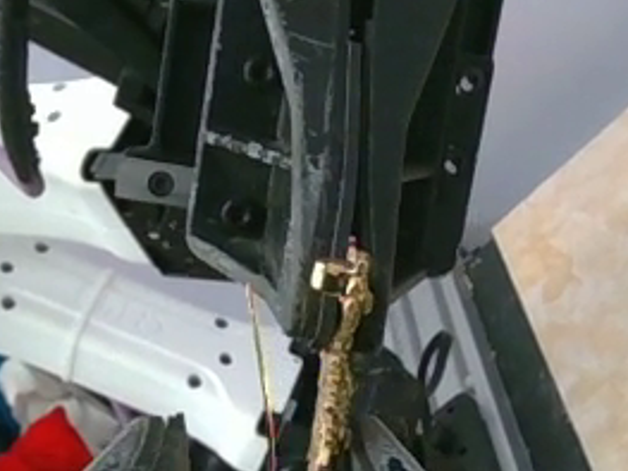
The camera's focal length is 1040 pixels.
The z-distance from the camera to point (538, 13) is 773 mm.
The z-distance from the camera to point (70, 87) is 403 mm.
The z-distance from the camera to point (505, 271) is 737 mm.
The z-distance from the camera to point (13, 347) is 518 mm.
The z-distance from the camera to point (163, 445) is 126 mm.
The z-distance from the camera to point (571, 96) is 804 mm.
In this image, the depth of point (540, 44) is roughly 783 mm.
